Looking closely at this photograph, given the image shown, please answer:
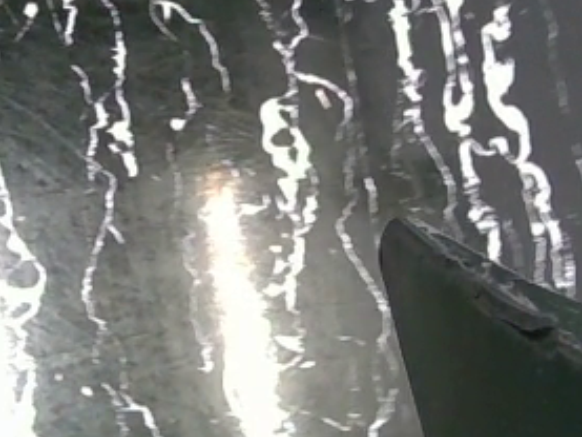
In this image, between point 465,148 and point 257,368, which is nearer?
point 257,368

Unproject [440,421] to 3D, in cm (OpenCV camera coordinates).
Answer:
(2.1, 3.0, 13.0)

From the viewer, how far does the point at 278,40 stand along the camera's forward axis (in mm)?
437

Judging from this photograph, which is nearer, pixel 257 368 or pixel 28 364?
pixel 28 364

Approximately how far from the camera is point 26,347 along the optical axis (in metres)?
0.355

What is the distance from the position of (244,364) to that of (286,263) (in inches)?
2.20

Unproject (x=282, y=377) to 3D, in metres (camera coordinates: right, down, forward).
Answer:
(-0.006, 0.080, 0.432)

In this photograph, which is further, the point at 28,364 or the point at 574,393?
the point at 28,364

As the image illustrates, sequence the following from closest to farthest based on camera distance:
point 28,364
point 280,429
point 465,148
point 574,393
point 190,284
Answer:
1. point 574,393
2. point 28,364
3. point 190,284
4. point 280,429
5. point 465,148

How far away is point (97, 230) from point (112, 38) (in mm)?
92

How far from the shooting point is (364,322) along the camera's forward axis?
18.23 inches

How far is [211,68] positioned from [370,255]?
138 mm

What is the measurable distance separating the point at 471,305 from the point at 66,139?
0.935 feet

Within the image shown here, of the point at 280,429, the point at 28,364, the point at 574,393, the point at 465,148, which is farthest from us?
the point at 465,148

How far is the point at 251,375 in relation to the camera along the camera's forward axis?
42.1 cm

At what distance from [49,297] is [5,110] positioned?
0.086m

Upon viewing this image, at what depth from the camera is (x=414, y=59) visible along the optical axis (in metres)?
0.492

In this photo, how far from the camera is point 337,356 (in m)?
0.452

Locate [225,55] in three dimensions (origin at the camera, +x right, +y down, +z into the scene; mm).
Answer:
(-34, -84, 418)

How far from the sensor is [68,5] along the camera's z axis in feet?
1.209

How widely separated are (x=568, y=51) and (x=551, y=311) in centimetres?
50.6

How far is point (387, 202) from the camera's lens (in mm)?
475

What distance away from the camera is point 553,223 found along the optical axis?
21.75 inches
